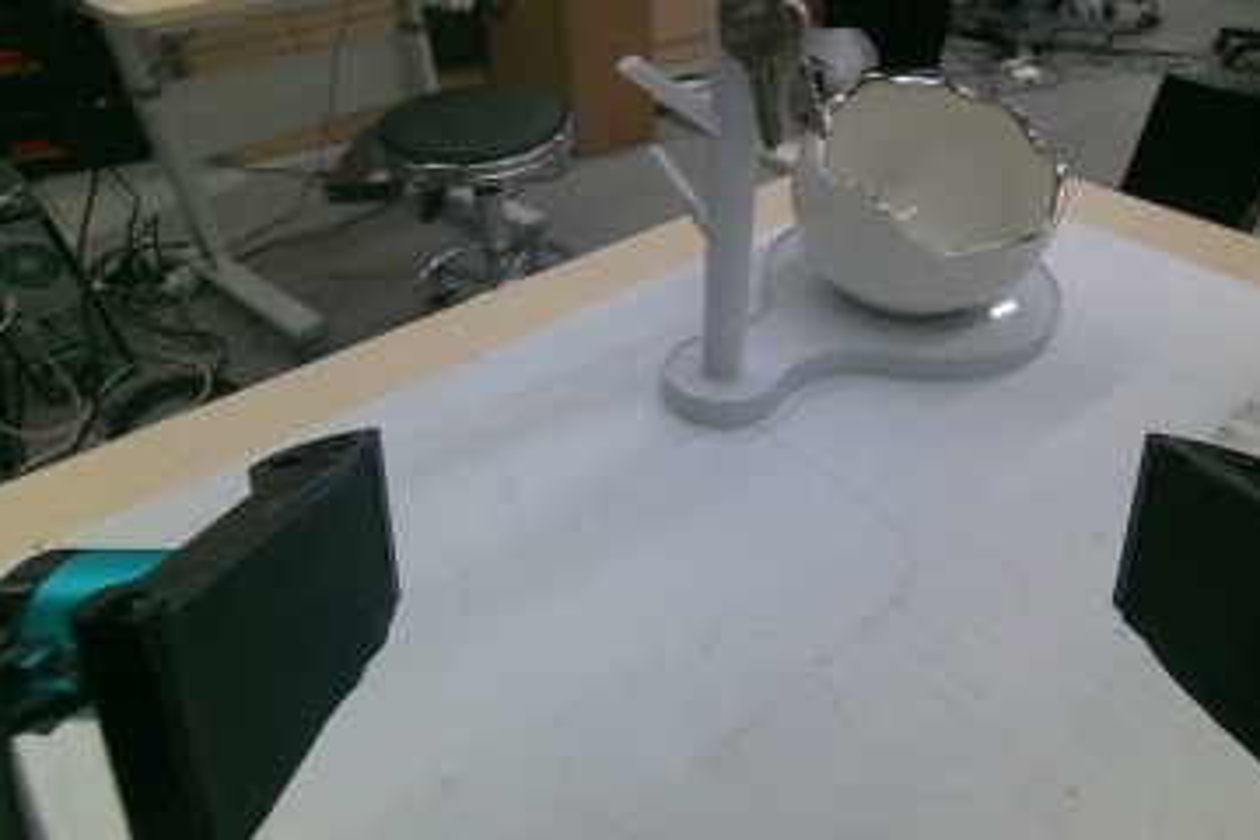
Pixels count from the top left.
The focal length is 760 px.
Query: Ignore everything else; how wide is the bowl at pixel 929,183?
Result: I'd say 124 millimetres.
